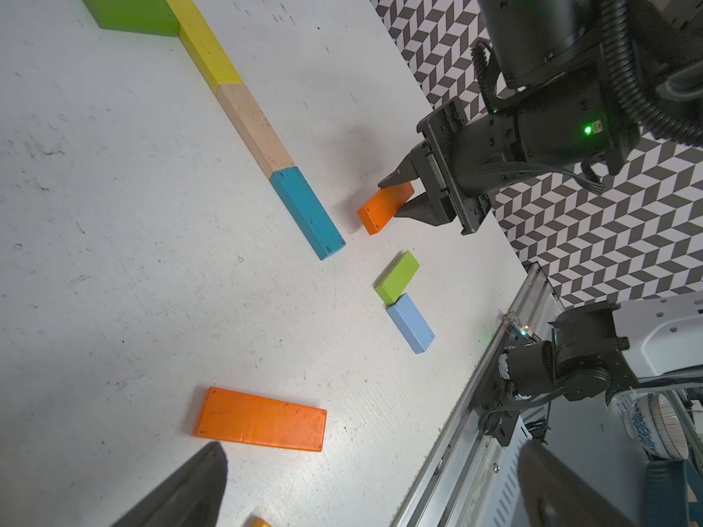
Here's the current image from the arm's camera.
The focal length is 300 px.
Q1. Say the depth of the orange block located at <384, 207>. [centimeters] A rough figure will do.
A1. 31 centimeters.

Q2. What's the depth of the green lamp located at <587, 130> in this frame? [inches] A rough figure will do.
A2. 7 inches.

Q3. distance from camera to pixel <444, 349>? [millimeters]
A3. 365 millimeters.

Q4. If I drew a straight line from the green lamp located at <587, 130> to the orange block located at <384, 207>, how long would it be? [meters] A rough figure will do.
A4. 0.17 meters.

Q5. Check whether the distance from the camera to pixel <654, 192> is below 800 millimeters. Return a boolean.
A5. True

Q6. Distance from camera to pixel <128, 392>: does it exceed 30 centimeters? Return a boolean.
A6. False

